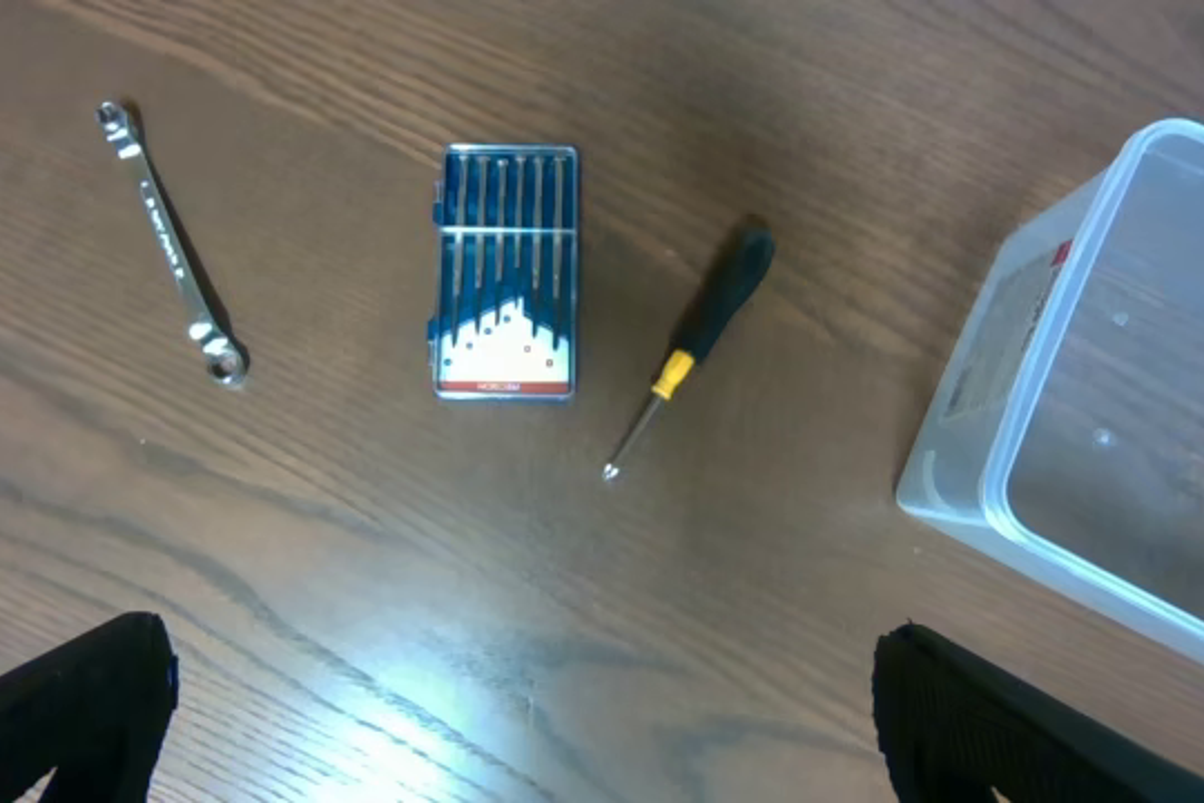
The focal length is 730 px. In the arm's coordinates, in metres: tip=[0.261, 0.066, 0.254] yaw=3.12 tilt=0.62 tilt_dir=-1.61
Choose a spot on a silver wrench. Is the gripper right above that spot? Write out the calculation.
Silver wrench: pixel (226, 360)
Spot straight below the gripper: (516, 557)
Offset right in the image: about -0.150 m
Offset up in the image: about 0.097 m
Image right, in the arm's axes = (cos(yaw), sin(yaw)) = (cos(3.12), sin(3.12)) = (-1.000, 0.022)
Image up, in the arm's axes = (-sin(yaw), cos(yaw)) = (-0.022, -1.000)
Move = offset right * image right + offset up * image up = -0.150 * (-1.000, 0.022) + 0.097 * (-0.022, -1.000) = (0.148, -0.100) m
New position = tip + move = (0.261, 0.066) + (0.148, -0.100) = (0.409, -0.034) m
Distance to move = sqrt(0.148^2 + (-0.100)^2) = 0.179 m
Lined up (within 0.02 m)? 0.179 >= 0.02, so no
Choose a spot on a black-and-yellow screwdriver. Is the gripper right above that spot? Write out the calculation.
Black-and-yellow screwdriver: pixel (748, 257)
Spot straight below the gripper: (516, 557)
Offset right in the image: about 0.118 m
Offset up in the image: about 0.155 m
Image right, in the arm's axes = (cos(yaw), sin(yaw)) = (cos(3.12), sin(3.12)) = (-1.000, 0.022)
Image up, in the arm's axes = (-sin(yaw), cos(yaw)) = (-0.022, -1.000)
Move = offset right * image right + offset up * image up = 0.118 * (-1.000, 0.022) + 0.155 * (-0.022, -1.000) = (-0.121, -0.152) m
New position = tip + move = (0.261, 0.066) + (-0.121, -0.152) = (0.140, -0.086) m
Distance to move = sqrt((-0.121)^2 + (-0.152)^2) = 0.194 m
Lined up (within 0.02 m)? 0.194 >= 0.02, so no
